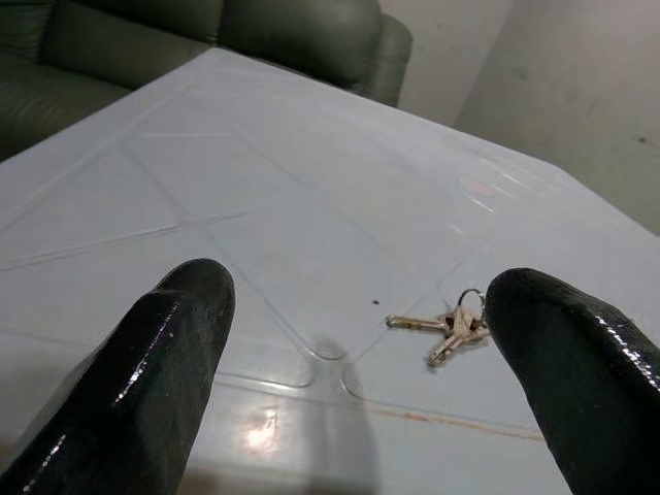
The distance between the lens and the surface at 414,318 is 8.6 in.
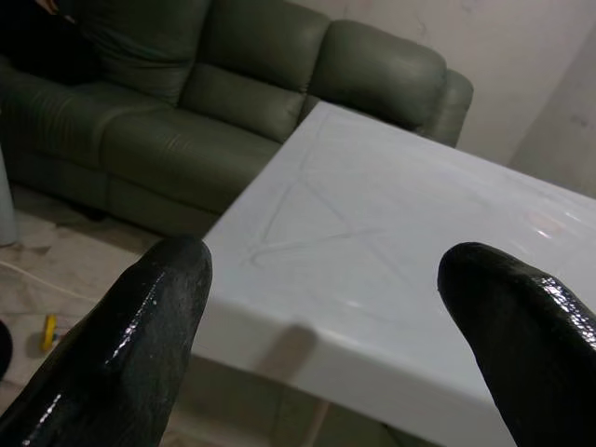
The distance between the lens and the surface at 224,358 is 8.3 in.
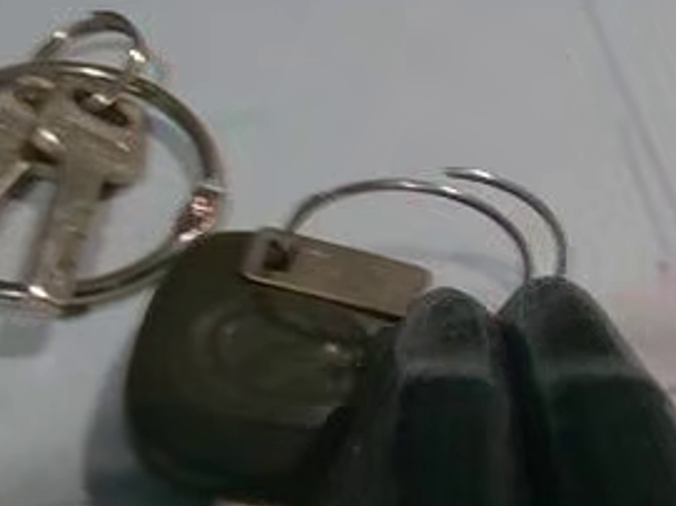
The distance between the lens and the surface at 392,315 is 4.6 in.
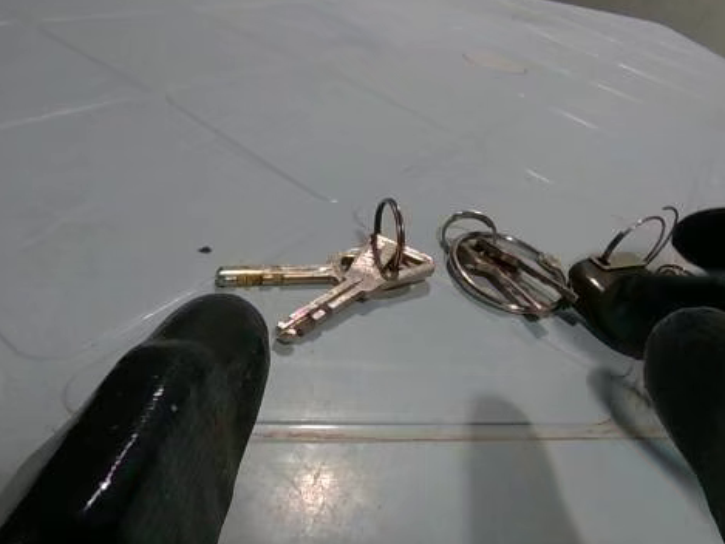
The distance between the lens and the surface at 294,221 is 8.2 in.
